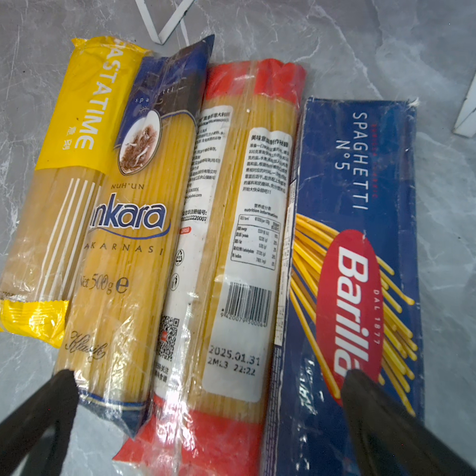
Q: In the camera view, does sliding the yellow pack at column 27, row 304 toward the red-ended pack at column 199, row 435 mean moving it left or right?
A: right
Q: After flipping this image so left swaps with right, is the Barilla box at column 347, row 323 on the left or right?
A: left
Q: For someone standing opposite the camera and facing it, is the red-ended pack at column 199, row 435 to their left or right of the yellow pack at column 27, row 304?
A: left
